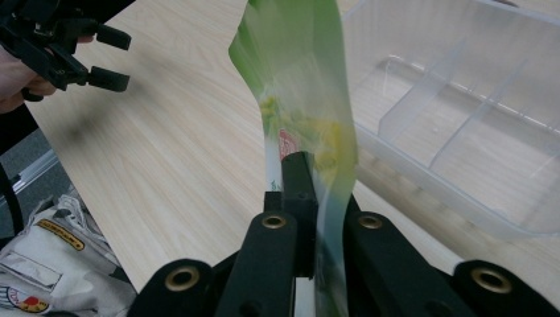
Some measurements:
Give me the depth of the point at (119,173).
0.361 meters
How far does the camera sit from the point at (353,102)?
0.336 meters
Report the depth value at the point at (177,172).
0.343 meters
